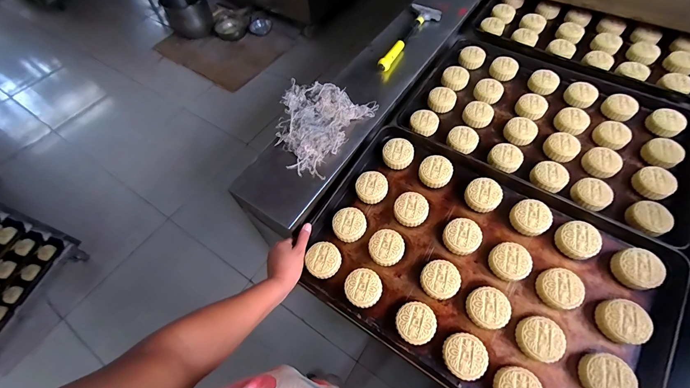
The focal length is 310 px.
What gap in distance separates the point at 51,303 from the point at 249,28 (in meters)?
2.20

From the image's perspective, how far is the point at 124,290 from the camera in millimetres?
1588

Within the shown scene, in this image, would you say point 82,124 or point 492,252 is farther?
point 82,124

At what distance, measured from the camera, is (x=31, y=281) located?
1312mm

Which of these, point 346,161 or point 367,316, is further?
point 346,161

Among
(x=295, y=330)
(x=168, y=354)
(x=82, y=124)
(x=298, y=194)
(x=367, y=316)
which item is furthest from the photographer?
(x=82, y=124)

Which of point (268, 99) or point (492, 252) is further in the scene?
point (268, 99)

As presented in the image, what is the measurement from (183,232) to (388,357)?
1222mm

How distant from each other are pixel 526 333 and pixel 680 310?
0.24 meters

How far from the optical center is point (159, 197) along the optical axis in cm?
170.9

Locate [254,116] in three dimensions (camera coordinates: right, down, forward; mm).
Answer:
(-601, -514, 2035)

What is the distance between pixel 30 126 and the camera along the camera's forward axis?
6.695 feet

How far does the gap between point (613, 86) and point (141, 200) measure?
203.6 centimetres

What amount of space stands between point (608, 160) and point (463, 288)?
1.389 ft

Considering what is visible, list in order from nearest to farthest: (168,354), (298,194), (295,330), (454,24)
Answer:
(168,354)
(298,194)
(454,24)
(295,330)

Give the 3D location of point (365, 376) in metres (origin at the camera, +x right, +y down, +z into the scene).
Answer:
(0.085, 0.737, 1.246)

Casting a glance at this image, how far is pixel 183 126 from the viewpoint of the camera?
189.7 cm

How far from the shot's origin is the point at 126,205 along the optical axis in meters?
1.68

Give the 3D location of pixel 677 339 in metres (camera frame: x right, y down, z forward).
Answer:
(0.502, 0.219, 0.459)

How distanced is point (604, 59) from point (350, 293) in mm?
876

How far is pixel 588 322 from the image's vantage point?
50.6 cm

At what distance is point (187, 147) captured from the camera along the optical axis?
6.077 feet

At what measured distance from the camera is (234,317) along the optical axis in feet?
1.41
